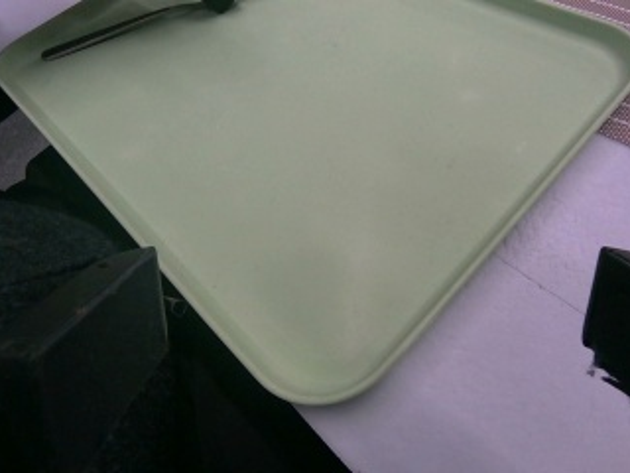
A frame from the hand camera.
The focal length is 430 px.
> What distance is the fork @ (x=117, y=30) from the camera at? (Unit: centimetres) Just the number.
35
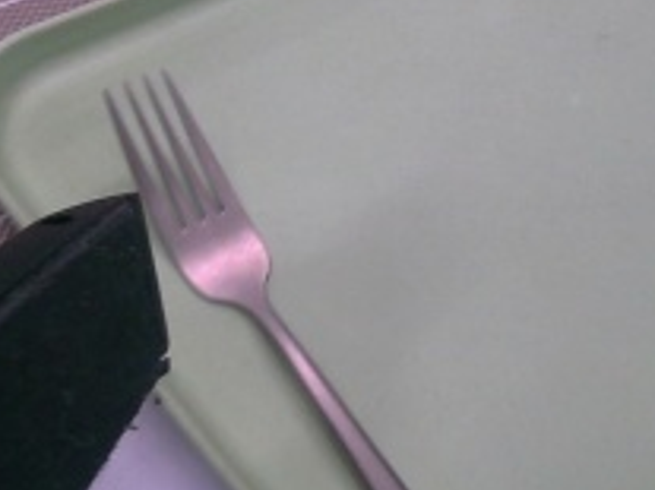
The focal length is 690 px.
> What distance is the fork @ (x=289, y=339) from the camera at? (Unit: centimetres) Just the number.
19
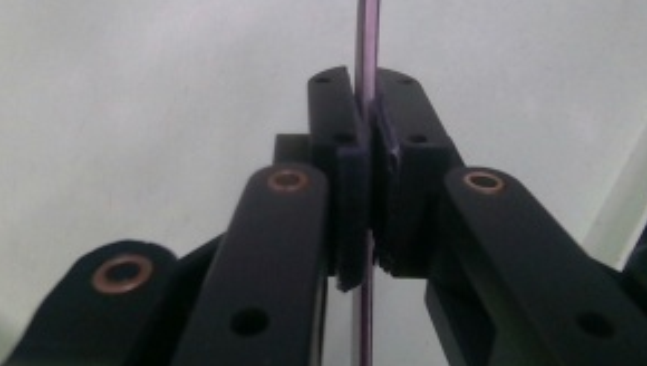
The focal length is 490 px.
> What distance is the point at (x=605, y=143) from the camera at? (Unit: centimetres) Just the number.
18
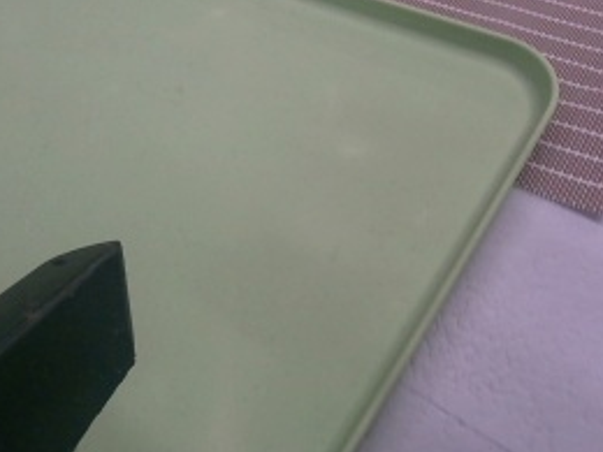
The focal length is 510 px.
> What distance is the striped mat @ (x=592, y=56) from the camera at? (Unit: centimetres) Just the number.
23
